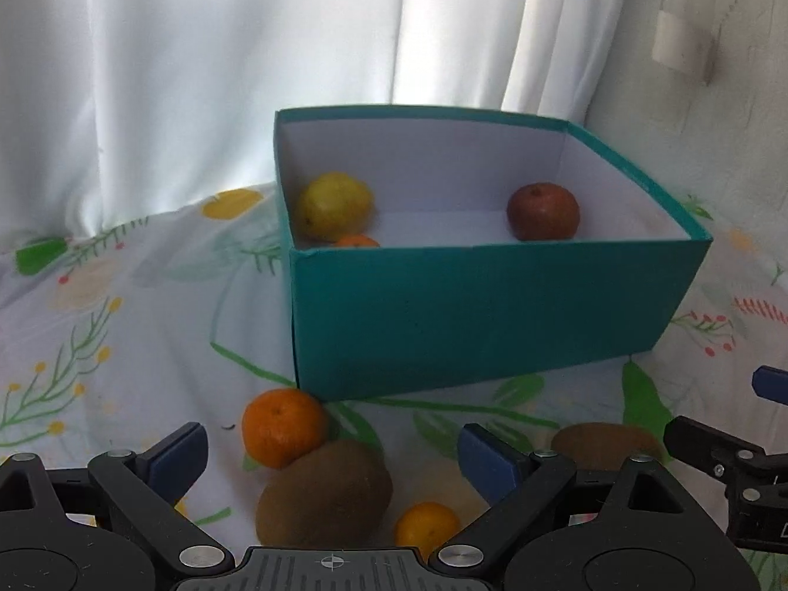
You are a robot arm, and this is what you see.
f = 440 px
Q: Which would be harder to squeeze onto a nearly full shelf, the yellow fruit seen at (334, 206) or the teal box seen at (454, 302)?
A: the teal box
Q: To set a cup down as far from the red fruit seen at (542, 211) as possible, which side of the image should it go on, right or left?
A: left
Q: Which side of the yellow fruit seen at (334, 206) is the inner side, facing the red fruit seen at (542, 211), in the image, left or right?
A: right
